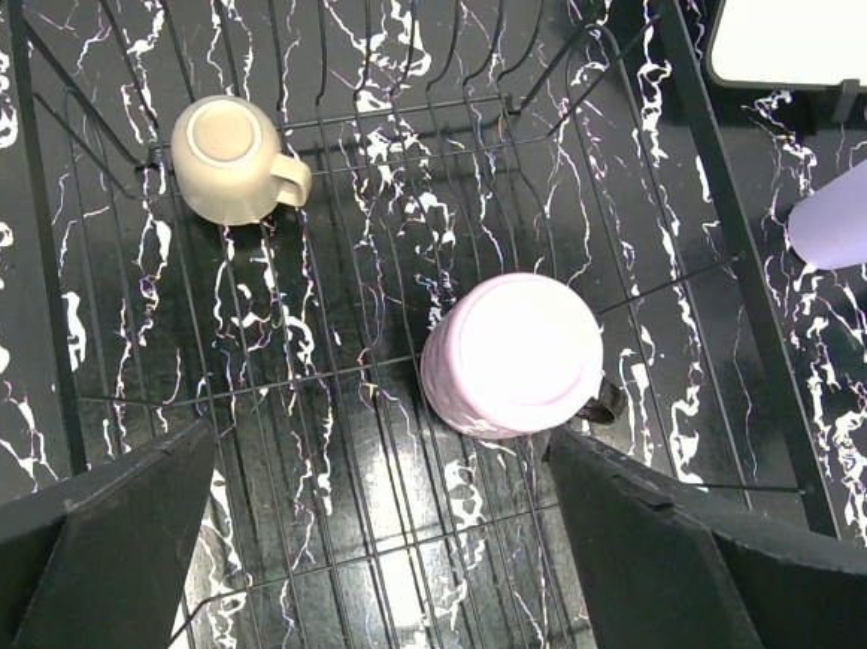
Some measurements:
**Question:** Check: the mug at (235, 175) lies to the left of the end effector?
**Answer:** Yes.

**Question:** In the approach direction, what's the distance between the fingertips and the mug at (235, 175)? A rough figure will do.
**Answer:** Approx. 21 cm.

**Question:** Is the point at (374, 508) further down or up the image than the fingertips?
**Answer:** Down.

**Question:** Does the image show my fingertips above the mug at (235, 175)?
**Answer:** No.

